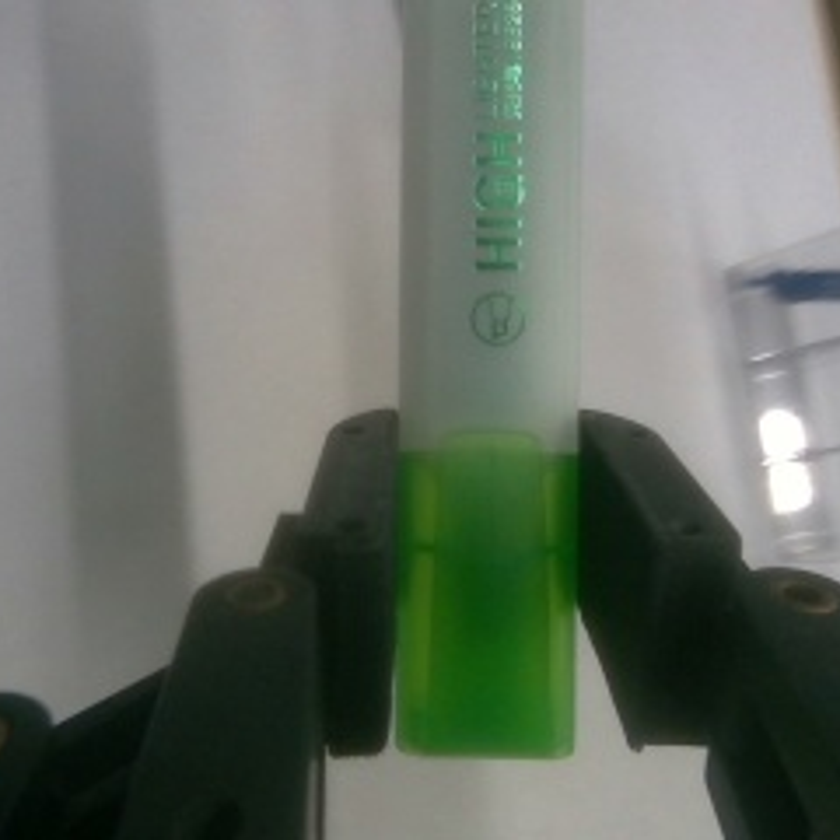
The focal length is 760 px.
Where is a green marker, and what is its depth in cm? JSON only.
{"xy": [488, 358], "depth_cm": 8.1}
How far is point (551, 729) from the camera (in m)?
0.083
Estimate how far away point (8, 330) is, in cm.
13.1
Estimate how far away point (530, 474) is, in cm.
8.1
